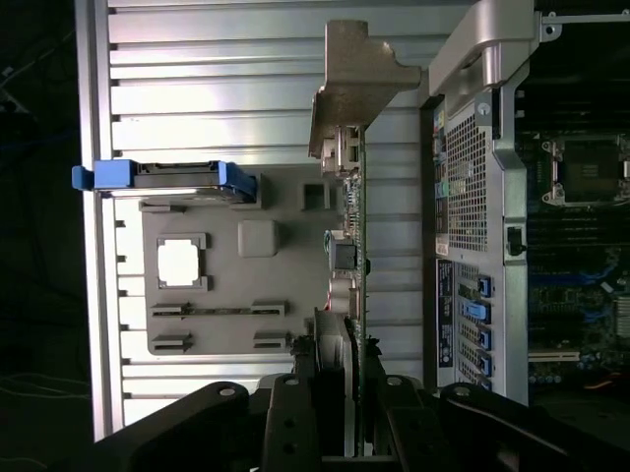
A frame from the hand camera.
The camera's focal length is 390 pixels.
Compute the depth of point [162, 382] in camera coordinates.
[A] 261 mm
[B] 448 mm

[B] 448 mm

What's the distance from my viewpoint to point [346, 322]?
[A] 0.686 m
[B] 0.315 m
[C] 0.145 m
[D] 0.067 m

[C] 0.145 m

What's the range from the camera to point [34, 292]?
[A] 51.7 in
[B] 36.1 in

[A] 51.7 in

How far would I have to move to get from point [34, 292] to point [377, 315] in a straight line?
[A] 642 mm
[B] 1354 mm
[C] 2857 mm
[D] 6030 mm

[B] 1354 mm

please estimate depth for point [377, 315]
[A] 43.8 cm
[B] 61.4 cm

[A] 43.8 cm

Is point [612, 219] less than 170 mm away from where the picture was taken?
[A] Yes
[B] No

[B] No

